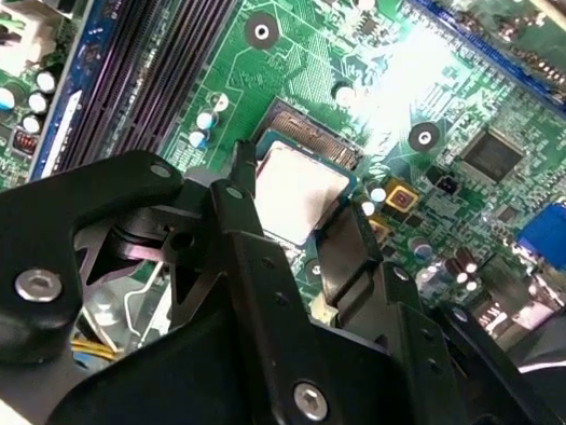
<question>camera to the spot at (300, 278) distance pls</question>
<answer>approx. 20.5 cm</answer>
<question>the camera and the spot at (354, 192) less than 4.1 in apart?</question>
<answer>nope</answer>
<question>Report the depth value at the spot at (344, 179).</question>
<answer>approx. 15.3 cm</answer>
